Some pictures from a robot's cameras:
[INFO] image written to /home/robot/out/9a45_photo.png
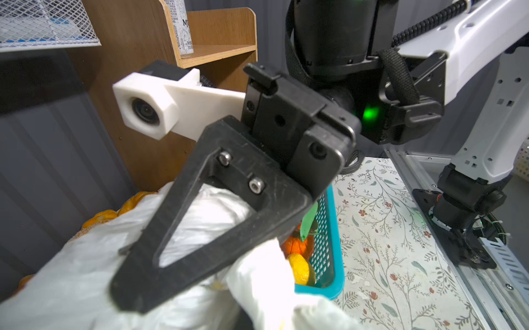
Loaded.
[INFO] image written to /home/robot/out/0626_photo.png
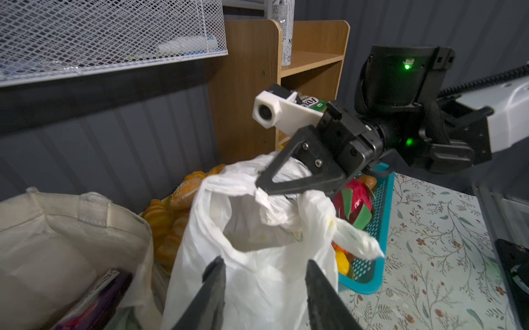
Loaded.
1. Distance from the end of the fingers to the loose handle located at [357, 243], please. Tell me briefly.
About 3 inches.
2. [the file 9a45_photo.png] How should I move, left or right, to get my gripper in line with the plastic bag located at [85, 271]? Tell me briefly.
Going by the photo, left.
